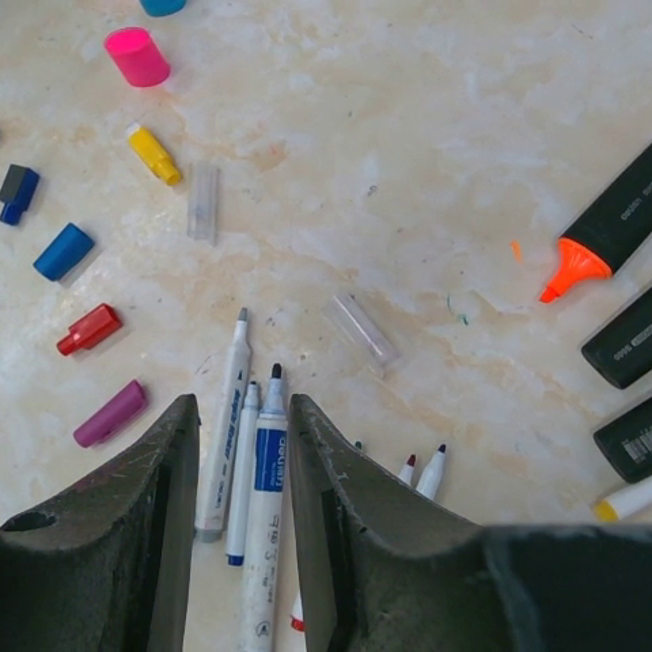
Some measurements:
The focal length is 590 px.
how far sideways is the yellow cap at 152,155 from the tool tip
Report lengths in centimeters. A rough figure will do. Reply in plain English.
The off-center distance of the yellow cap at 152,155 from the gripper centerline is 5 cm to the left.
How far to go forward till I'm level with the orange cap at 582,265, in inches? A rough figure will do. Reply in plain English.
Along where the gripper points, the separation between its tips and the orange cap at 582,265 is 4 in.
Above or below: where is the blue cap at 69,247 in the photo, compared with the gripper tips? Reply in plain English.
In the photo, the blue cap at 69,247 is above the gripper tips.
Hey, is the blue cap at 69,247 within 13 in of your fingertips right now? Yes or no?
yes
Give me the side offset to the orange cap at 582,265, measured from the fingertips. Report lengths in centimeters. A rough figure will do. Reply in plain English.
Centering the tool tip on the orange cap at 582,265 calls for a sideways translation of 14 cm to the right.
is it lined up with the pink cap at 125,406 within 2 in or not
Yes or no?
no
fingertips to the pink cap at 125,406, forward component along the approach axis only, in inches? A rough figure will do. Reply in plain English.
Moving straight along its axis, the tool tip reaches the level of the pink cap at 125,406 after 3 in.
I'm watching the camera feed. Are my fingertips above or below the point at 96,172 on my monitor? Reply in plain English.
In the photo, the fingertips are below the point at 96,172.
